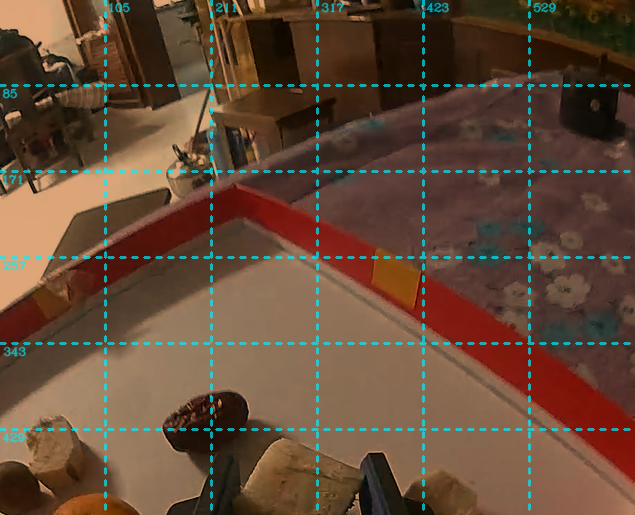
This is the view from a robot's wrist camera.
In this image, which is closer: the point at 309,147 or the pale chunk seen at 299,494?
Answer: the pale chunk seen at 299,494
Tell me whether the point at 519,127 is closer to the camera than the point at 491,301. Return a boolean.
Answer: false
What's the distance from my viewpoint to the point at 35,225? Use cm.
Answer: approximately 207 cm
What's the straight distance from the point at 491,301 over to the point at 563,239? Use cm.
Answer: approximately 8 cm
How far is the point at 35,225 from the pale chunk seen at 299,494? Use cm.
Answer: approximately 255 cm
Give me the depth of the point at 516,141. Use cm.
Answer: approximately 34 cm
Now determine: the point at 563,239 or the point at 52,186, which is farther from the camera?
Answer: the point at 52,186
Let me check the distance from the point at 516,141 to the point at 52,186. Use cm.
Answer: approximately 291 cm
